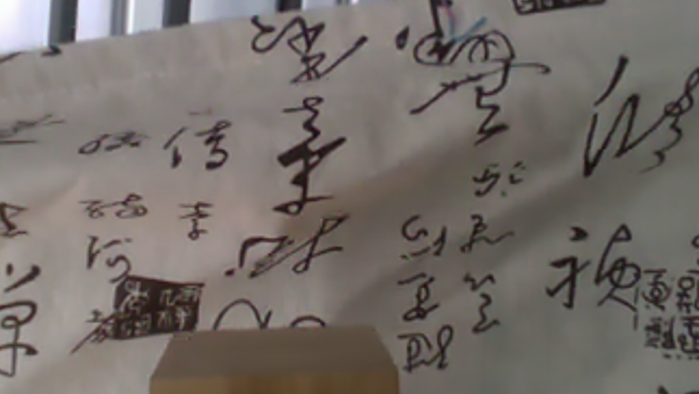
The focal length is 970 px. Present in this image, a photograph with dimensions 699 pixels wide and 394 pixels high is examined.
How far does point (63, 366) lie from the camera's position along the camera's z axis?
33.4cm

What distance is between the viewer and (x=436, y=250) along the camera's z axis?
0.342 m

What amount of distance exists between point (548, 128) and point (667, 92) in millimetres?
39

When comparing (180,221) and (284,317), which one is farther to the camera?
(284,317)

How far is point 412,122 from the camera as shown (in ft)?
1.010

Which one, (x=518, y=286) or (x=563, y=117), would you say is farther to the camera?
(x=518, y=286)

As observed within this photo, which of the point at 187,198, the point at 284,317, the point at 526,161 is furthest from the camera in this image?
the point at 284,317

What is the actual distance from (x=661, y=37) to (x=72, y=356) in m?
0.227

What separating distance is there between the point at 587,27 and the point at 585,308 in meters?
0.098

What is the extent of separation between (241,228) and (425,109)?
0.070 metres

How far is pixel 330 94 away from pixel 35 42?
0.110m

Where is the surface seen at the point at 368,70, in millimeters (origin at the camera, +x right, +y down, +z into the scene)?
(7, -43, 331)

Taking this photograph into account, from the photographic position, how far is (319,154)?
0.986ft

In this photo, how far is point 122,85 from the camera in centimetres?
33.7

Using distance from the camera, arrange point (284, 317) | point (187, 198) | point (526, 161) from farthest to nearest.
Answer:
1. point (284, 317)
2. point (526, 161)
3. point (187, 198)

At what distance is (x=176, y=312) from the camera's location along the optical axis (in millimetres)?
335

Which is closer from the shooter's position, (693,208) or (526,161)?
(526,161)

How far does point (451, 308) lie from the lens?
348mm

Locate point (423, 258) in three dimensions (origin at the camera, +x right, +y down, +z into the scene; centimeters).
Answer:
(2.6, 2.1, 34.2)

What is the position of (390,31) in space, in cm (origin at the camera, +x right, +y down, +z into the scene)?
(1.4, -5.8, 33.9)

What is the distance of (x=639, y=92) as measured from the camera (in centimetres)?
31.4

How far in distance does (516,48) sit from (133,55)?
0.434 ft

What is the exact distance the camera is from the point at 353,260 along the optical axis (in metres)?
0.340
